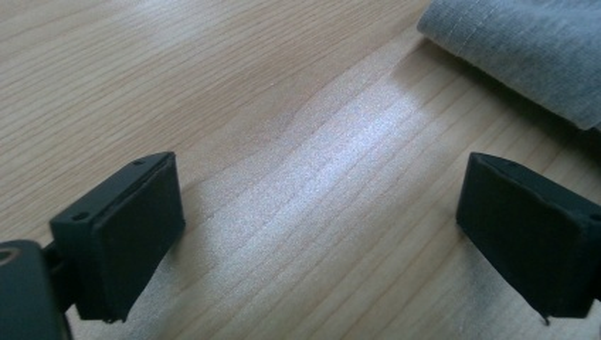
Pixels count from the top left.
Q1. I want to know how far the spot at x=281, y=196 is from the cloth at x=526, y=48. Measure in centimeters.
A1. around 9.1 cm

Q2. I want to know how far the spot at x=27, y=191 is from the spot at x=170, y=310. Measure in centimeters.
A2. around 6.4 cm

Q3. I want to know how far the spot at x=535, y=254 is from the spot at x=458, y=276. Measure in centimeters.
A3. around 3.2 cm

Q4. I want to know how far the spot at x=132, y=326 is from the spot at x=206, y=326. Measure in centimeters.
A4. around 2.1 cm

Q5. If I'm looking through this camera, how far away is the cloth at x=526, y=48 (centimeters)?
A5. around 9.6 cm

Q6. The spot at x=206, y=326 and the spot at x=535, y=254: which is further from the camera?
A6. the spot at x=206, y=326

